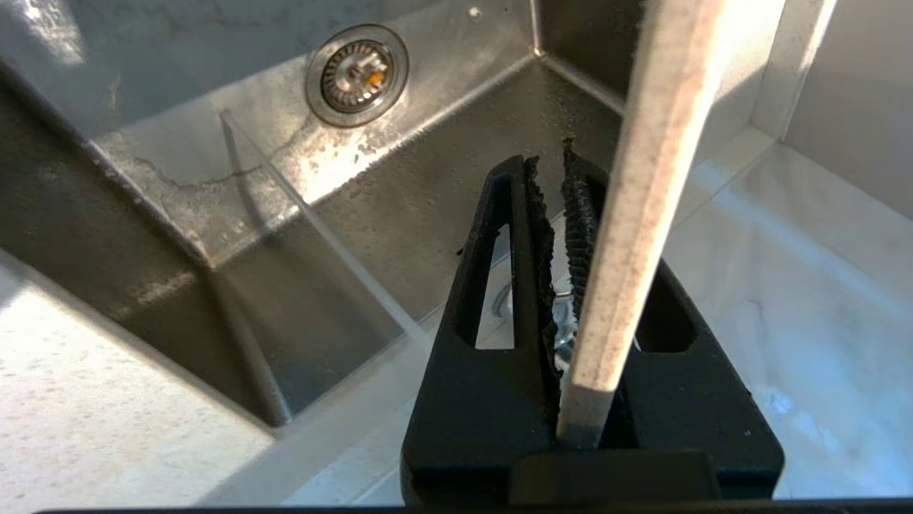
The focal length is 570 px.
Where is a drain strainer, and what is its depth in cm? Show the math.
Location: (357, 70)
Opposite edges: (312, 109), (400, 43)
Apparent size = sqrt((400 - 312)**2 + (109 - 43)**2) = 110 px
Physical size ~ 11.7 cm
Distance = focal length * physical size / apparent size = 570 * 11.7 / 110 = 60.6 cm
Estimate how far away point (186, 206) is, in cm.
56.3
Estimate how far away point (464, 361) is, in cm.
8.3
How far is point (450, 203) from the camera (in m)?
0.641
